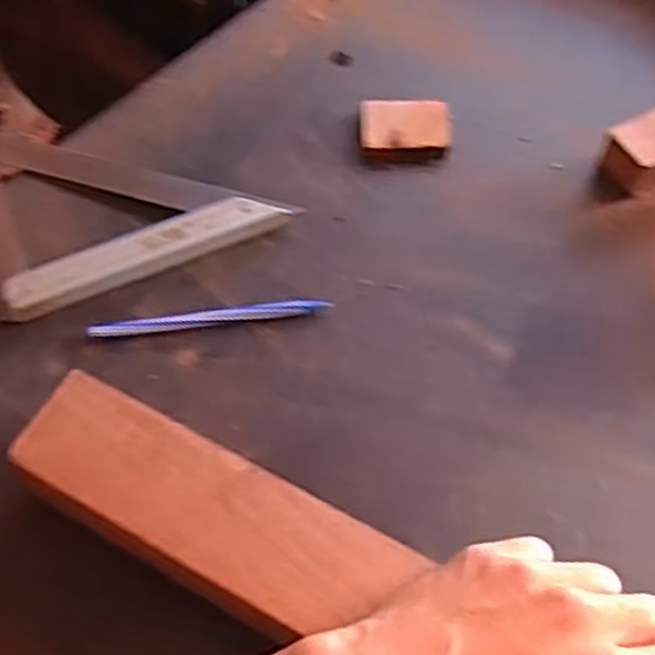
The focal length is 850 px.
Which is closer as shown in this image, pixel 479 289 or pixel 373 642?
pixel 373 642

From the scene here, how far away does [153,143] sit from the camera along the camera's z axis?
565 mm

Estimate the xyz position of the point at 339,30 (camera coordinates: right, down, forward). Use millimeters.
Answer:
(8, -219, 626)

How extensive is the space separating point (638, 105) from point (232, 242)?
28.7 centimetres

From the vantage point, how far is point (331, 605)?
1.193 feet

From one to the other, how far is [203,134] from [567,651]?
39.3 centimetres

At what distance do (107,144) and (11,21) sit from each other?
1.647ft

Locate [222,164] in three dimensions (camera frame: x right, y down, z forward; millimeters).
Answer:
(-70, -108, 559)

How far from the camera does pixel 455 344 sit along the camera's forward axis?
0.49m

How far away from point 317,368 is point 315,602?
0.15 m

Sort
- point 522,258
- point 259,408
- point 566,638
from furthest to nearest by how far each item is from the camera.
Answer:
point 522,258 → point 259,408 → point 566,638

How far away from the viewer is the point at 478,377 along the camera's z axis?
0.48 metres

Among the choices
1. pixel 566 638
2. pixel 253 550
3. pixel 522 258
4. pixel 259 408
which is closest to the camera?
pixel 566 638

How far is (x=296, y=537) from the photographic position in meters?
0.38

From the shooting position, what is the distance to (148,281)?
0.51 meters

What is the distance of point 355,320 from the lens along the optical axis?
495 mm

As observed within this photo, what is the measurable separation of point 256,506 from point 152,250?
0.635 ft

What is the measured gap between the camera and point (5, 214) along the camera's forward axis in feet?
1.71

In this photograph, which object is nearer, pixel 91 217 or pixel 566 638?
pixel 566 638

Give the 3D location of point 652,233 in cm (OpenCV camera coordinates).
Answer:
(19.7, -5.8, 53.9)

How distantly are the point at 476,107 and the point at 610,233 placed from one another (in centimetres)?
12.3

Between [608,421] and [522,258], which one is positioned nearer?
[608,421]

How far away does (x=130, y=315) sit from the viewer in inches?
19.50
